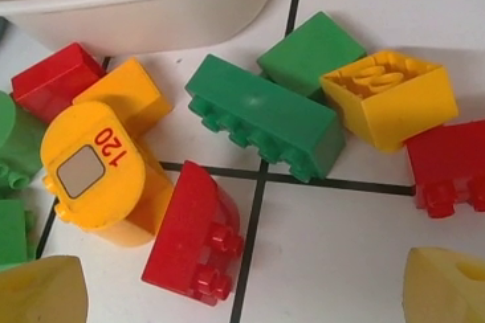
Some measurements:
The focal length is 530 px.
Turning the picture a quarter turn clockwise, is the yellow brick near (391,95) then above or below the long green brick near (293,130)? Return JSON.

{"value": "below"}

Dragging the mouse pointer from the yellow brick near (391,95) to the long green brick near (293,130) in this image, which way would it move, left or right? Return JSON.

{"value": "left"}

